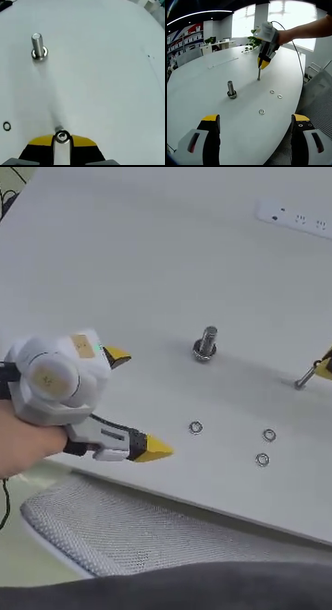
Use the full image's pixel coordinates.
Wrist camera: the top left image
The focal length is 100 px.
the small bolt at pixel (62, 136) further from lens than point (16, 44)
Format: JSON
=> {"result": false}
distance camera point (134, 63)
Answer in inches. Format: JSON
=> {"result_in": 11.0}
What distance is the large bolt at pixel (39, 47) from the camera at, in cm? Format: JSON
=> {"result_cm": 17.0}
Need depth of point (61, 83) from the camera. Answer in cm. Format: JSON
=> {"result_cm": 20.3}
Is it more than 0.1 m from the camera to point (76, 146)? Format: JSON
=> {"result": false}
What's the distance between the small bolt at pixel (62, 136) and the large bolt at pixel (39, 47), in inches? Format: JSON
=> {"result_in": 6.0}
